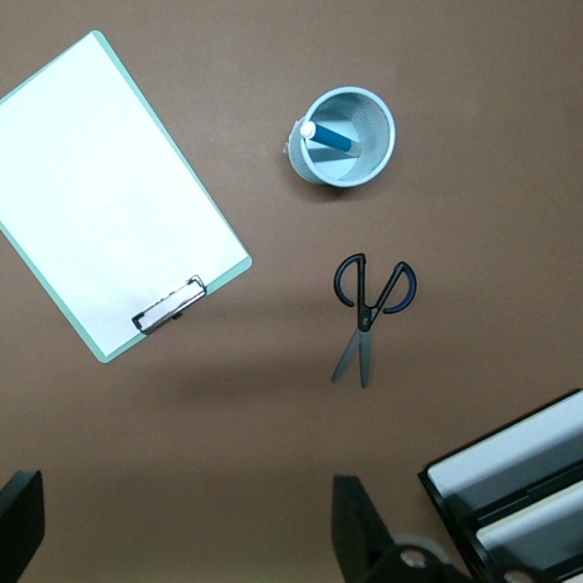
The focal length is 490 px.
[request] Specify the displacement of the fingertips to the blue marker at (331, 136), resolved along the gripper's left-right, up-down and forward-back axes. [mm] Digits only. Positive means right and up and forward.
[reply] +119, +189, +342
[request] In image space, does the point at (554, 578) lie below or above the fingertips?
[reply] below
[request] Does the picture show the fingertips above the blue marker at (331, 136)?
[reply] no
